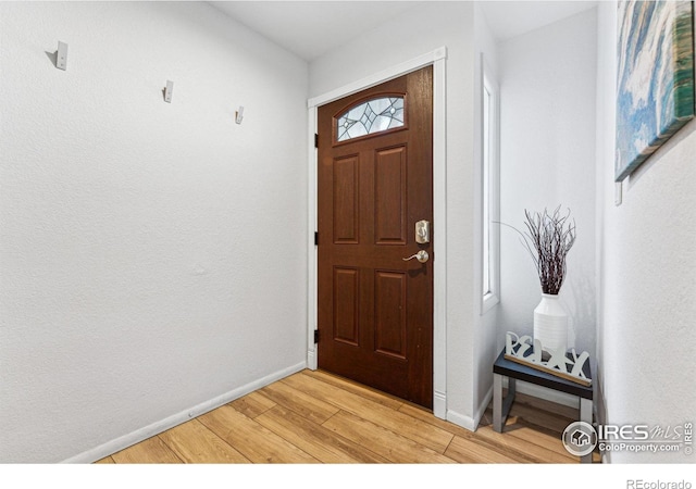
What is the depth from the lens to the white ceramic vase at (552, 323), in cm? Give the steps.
Edge pixels: (551, 294), (550, 351)
Actual size parallel to the image plane ≈ 31.6 cm
Size in pixels = √((551 − 550)² + (351 − 294)²) = 57 px
Focal length ≈ 320 px
Distance from the camera = focal length × actual size / size in pixels = 320 × 31.6 / 57 = 177.4 cm
